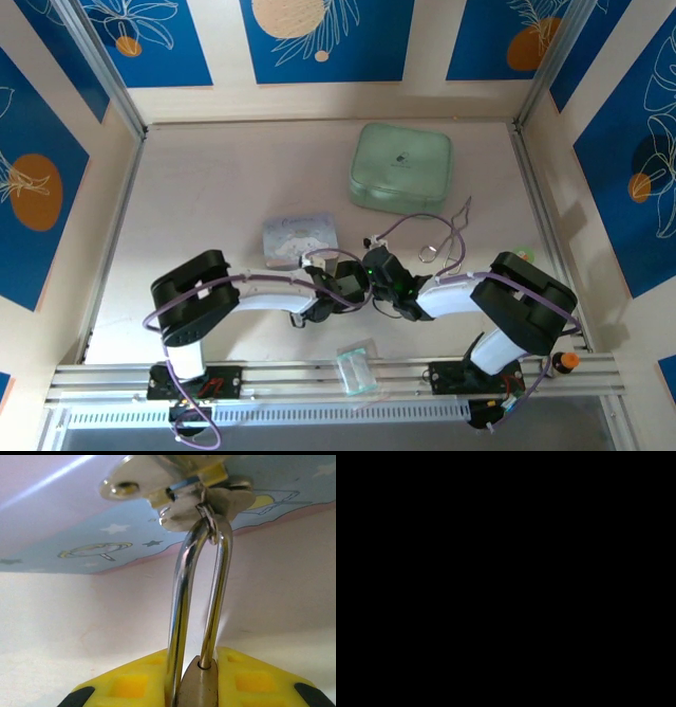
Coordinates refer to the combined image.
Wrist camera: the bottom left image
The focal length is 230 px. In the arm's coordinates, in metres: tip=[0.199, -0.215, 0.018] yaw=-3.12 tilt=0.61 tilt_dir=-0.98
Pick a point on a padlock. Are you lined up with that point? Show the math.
Padlock: pixel (201, 684)
Going straight down, the gripper lands at: (194, 660)
Gap right in the image: about 0.010 m
Gap up in the image: about -0.001 m
Image right, in the arm's axes = (cos(yaw), sin(yaw)) = (cos(-3.12), sin(-3.12)) = (-1.000, -0.022)
Image up, in the arm's axes = (-sin(yaw), cos(yaw)) = (0.022, -1.000)
Move = gap right * image right + gap up * image up = 0.010 * (-1.000, -0.022) + (-0.001) * (0.022, -1.000) = (-0.010, 0.001) m
Target = tip + move = (0.199, -0.215) + (-0.010, 0.001) = (0.189, -0.214) m
Length of the move = sqrt((-0.010)^2 + 0.001^2) = 0.010 m
Lined up (within 0.02 m)? 0.010 < 0.02, so yes
